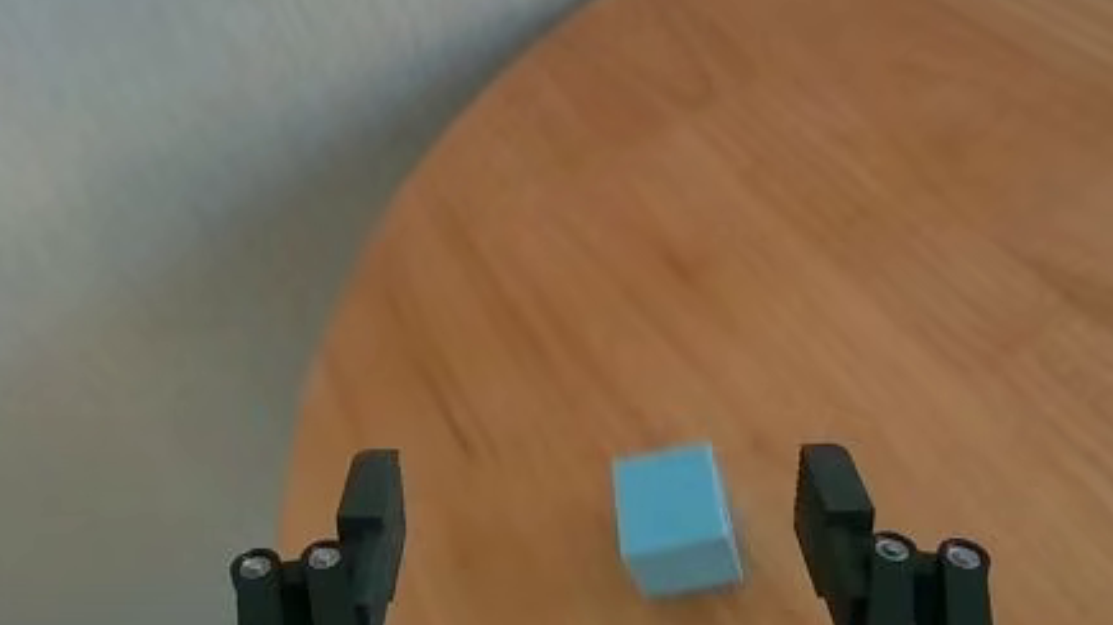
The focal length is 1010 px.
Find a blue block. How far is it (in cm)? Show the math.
Position in the image: (677, 539)
Edges: (659, 453), (687, 591)
Size in pixels = sqrt((687 - 659)^2 + (591 - 453)^2) = 141 px
Actual size ≈ 4.1 cm
Distance from the camera = focal length * actual size / size in pixels = 1010 * 4.1 / 141 = 29.4 cm
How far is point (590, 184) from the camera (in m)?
0.424
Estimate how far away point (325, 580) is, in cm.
13.7
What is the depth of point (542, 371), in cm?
36.6
